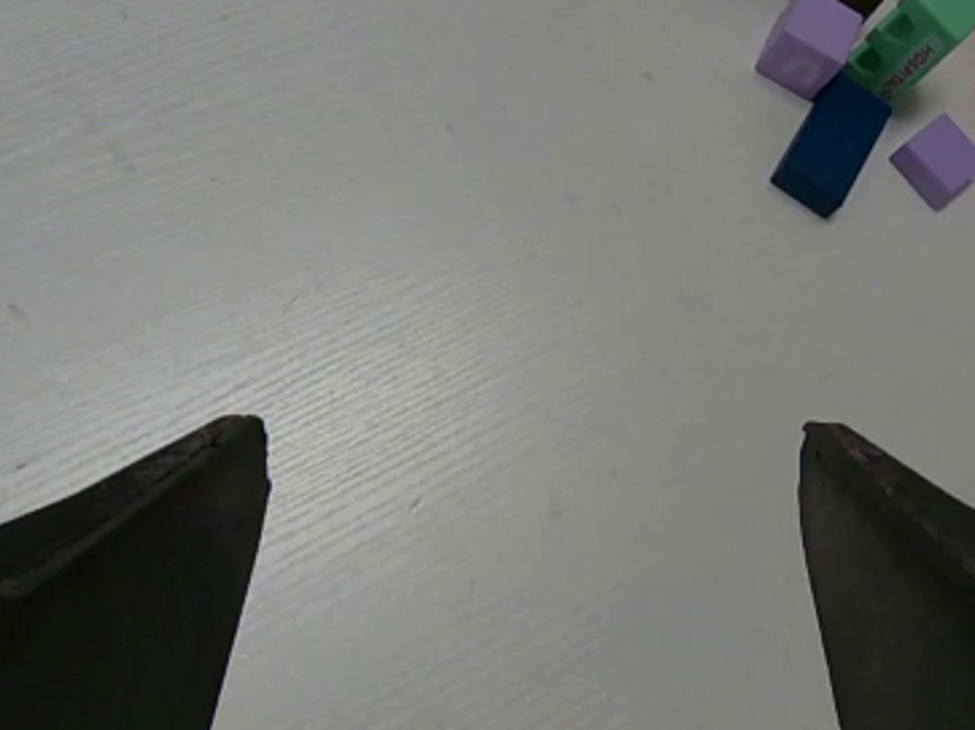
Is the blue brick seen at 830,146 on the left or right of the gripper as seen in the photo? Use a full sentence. With the gripper as reference, the blue brick seen at 830,146 sits to the right.
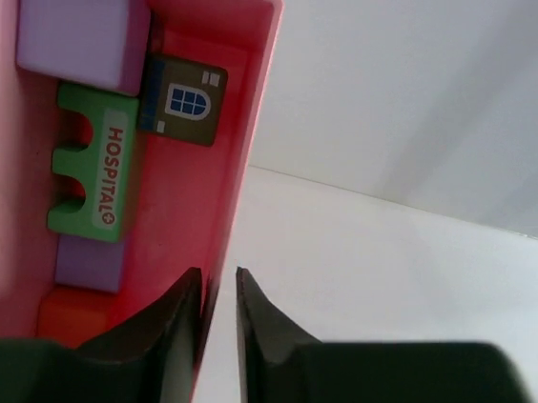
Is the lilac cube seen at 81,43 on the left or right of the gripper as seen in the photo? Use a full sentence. With the gripper as reference, the lilac cube seen at 81,43 sits to the left.
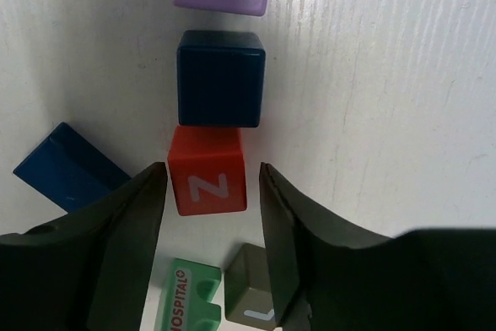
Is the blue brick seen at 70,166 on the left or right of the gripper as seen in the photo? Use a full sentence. With the gripper as reference, the blue brick seen at 70,166 sits to the left.
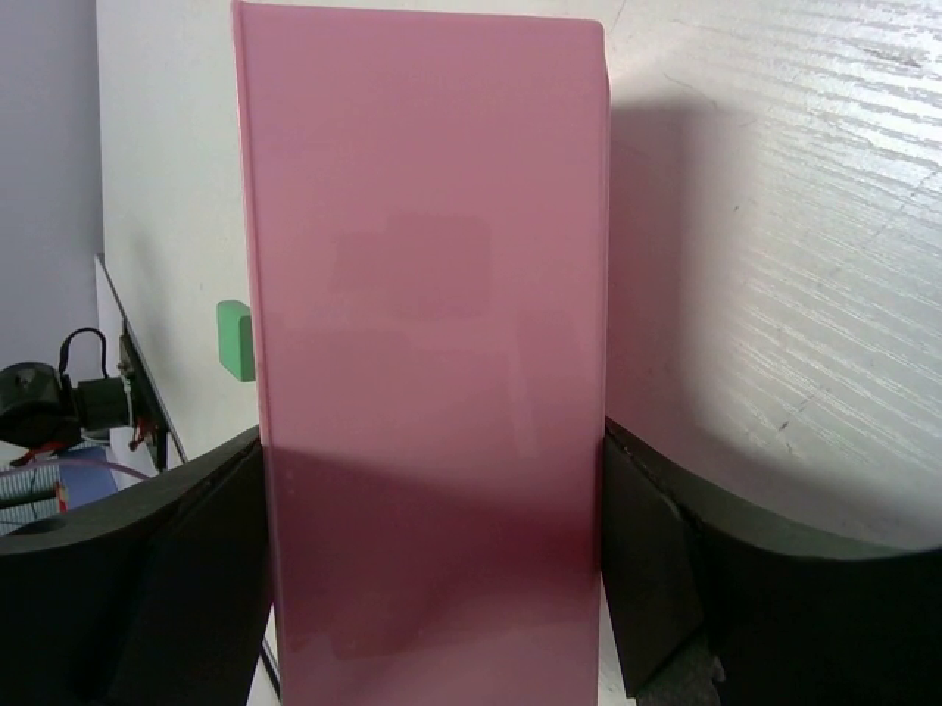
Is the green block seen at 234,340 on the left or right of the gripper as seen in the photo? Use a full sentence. With the gripper as reference, the green block seen at 234,340 sits to the left.
